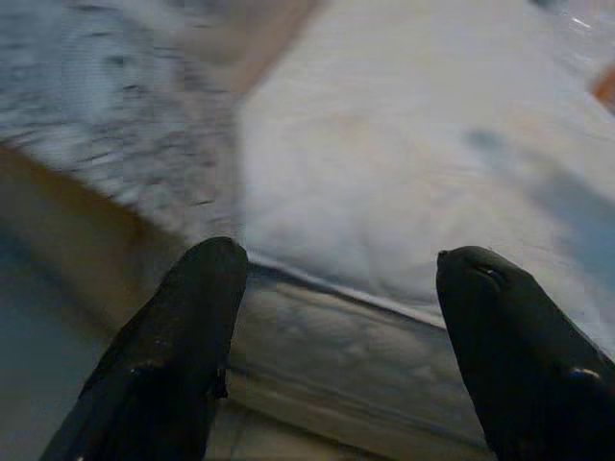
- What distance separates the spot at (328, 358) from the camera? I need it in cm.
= 46.0
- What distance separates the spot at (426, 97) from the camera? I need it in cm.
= 44.2
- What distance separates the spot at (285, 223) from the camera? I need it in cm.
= 36.0
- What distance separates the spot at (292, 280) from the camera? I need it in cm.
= 38.0
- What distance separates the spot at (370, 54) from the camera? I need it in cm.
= 51.4
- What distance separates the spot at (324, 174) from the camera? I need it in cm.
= 38.0
